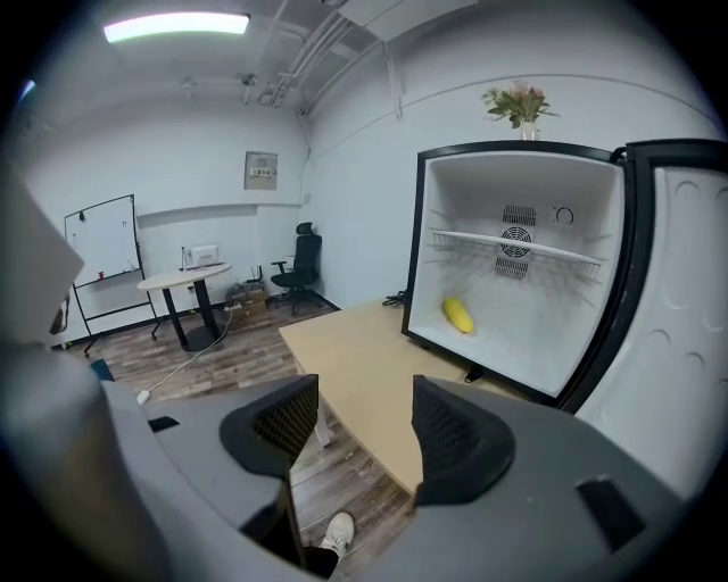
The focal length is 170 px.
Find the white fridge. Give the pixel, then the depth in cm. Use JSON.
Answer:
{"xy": [512, 341], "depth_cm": 37.1}

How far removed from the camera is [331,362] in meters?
0.384

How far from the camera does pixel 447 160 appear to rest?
0.281m

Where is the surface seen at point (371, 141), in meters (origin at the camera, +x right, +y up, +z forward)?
(0.061, 1.384, 1.267)

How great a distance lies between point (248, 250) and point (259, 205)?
65.8 cm

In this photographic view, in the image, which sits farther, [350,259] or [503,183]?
[350,259]

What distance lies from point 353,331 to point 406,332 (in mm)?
162

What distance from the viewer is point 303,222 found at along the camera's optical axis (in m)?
2.457

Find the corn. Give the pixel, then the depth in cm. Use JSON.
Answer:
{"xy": [458, 316], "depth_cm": 43.1}

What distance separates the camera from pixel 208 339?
4.692ft

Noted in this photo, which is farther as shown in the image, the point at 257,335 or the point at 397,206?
the point at 257,335

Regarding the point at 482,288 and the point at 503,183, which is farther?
the point at 482,288

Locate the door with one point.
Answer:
(684,374)

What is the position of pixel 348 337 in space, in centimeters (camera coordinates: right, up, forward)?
(-4.6, -12.7, 48.5)

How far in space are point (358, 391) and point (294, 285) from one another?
2.156 metres

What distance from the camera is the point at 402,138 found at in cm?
104.6

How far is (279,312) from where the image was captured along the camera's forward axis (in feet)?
7.146

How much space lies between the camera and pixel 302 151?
6.897 ft

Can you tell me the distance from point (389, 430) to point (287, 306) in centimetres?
242.6

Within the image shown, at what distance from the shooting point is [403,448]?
0.205 meters
